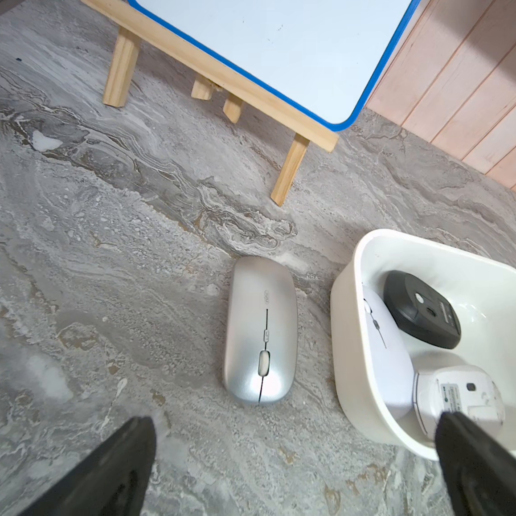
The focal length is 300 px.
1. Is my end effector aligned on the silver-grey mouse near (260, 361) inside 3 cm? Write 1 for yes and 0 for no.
0
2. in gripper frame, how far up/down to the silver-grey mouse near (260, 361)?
down 7.0 cm
